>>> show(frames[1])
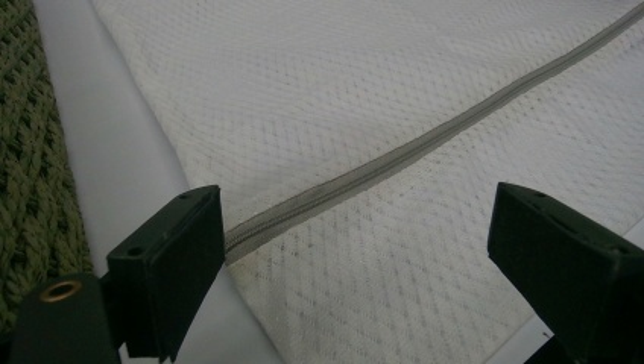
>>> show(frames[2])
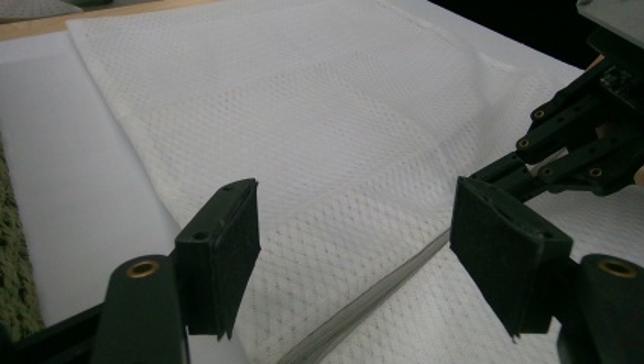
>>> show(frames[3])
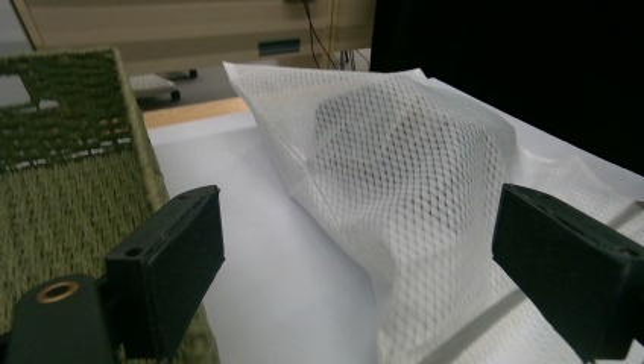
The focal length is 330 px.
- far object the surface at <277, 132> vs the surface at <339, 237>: the surface at <277, 132>
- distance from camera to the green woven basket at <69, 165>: 355 millimeters
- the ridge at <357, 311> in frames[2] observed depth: 174 millimeters
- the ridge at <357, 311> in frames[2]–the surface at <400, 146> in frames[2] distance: 140 millimeters
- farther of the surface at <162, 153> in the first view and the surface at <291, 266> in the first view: the surface at <162, 153> in the first view
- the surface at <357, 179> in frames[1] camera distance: 166 millimeters
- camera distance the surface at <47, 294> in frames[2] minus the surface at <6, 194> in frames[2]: -25 millimeters
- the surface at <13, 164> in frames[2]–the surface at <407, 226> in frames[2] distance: 265 millimeters
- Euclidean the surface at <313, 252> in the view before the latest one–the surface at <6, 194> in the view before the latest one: 181 millimeters
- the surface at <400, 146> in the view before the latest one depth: 264 millimeters
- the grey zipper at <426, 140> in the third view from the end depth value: 181 millimeters
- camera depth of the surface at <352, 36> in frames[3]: 1605 millimeters
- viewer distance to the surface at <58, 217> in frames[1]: 134 millimeters
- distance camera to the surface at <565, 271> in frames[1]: 71 millimeters
